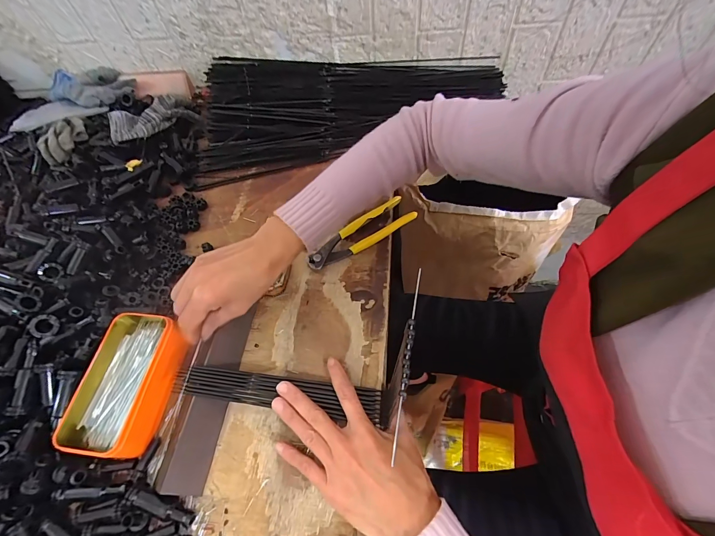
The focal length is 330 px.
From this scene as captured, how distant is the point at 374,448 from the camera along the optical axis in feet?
1.022

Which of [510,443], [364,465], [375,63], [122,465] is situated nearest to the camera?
[364,465]

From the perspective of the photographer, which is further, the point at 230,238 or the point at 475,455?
the point at 475,455

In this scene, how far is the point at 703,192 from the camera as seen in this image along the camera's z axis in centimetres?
18.8

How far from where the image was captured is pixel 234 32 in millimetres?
564

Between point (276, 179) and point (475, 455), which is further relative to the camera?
point (475, 455)

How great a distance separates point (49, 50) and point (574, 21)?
927 mm

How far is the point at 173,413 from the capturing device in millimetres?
368

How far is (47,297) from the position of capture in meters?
0.382

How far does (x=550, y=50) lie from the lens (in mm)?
572

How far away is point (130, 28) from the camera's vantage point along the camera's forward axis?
571 millimetres

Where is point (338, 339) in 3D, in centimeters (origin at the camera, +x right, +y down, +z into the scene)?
(-2.3, 8.7, 40.2)

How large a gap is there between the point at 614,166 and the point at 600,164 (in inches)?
0.53

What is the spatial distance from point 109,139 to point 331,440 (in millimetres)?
579

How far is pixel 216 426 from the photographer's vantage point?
0.364 meters

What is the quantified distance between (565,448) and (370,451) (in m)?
0.276

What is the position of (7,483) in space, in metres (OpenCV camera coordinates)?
(-0.336, 0.207, 0.317)

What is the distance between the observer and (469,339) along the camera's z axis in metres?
0.498

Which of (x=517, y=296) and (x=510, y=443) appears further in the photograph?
(x=510, y=443)

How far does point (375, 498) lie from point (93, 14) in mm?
827

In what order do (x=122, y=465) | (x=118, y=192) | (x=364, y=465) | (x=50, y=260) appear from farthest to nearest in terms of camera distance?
1. (x=118, y=192)
2. (x=50, y=260)
3. (x=122, y=465)
4. (x=364, y=465)

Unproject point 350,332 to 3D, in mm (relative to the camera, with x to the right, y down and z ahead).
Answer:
(-8, 79, 405)

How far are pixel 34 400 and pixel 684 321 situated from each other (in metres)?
0.564
